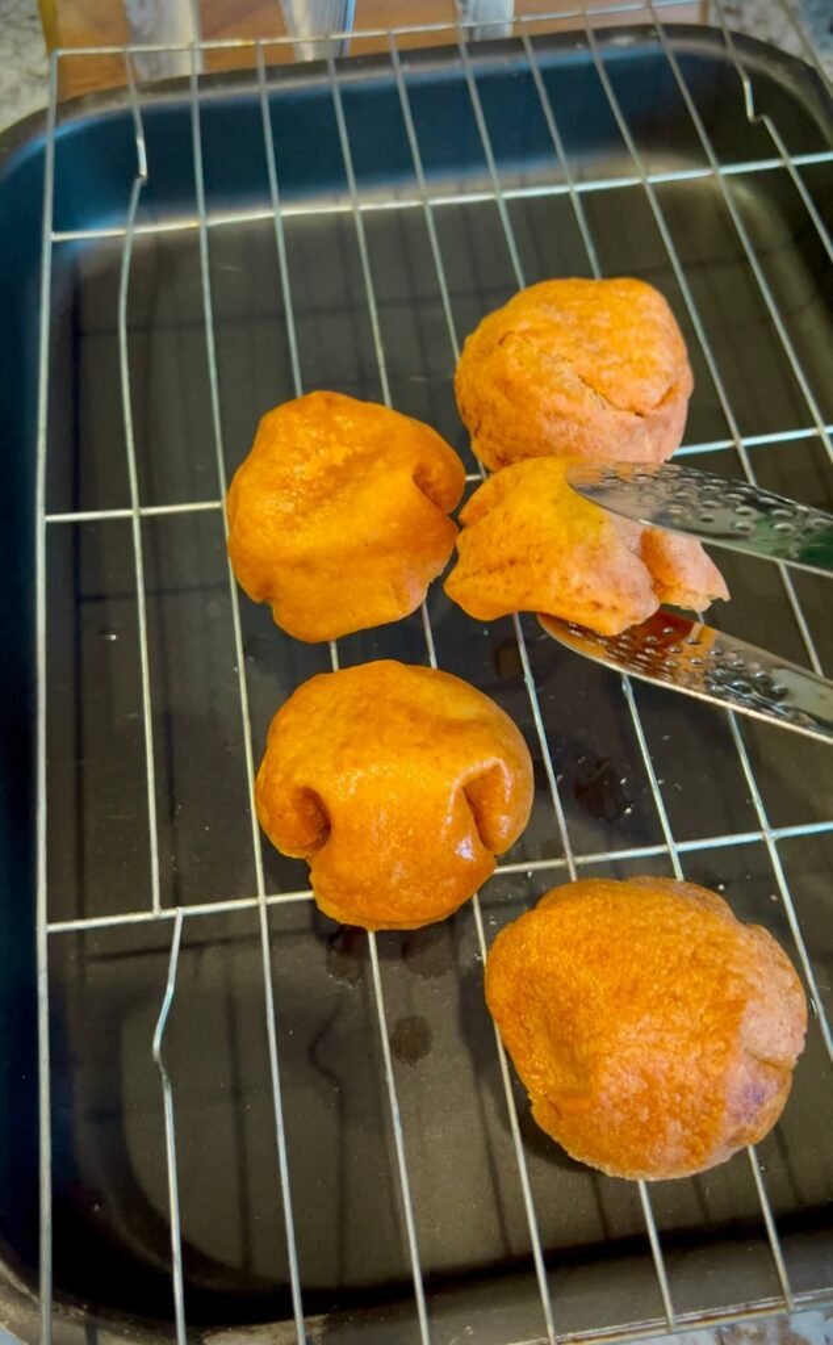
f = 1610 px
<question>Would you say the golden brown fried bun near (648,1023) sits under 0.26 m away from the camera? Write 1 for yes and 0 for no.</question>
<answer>0</answer>
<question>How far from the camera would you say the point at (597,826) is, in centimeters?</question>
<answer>approx. 42.8 cm</answer>
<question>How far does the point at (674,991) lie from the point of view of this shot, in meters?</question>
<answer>approx. 0.348 m</answer>
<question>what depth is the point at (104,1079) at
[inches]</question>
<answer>approx. 15.8 in</answer>
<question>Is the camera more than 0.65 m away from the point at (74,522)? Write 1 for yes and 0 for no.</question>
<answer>0</answer>
